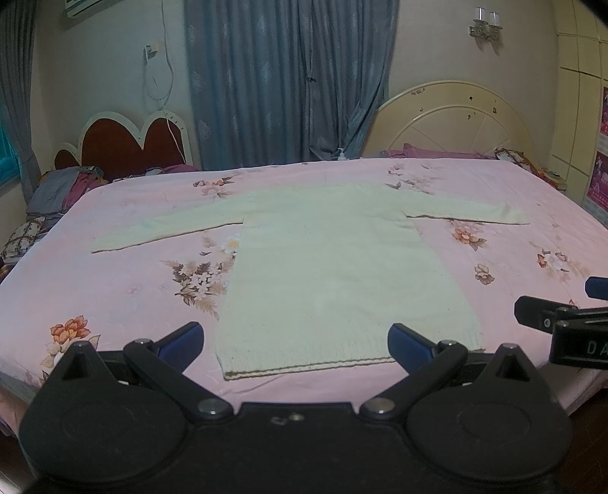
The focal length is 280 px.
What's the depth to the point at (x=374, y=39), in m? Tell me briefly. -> 1.45 metres or so.
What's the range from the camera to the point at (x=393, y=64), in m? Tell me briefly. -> It's roughly 1.56 metres from the lens.
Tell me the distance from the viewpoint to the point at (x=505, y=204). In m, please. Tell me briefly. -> The depth is 0.61 metres.
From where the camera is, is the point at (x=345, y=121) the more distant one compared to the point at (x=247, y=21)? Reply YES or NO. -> YES
